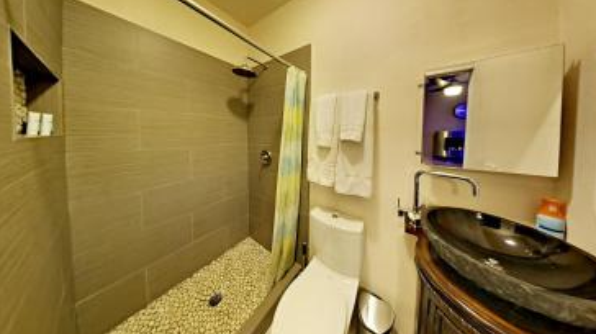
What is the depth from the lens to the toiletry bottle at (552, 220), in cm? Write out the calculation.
Edge pixels: (551, 197), (551, 234)
Real size across the view ≈ 14.0 cm
Size in pixels = 234 − 197 = 37 px
Focal length ≈ 220 px
Distance from the camera = focal length × real size / size in pixels = 220 × 14.0 / 37 = 83.2 cm
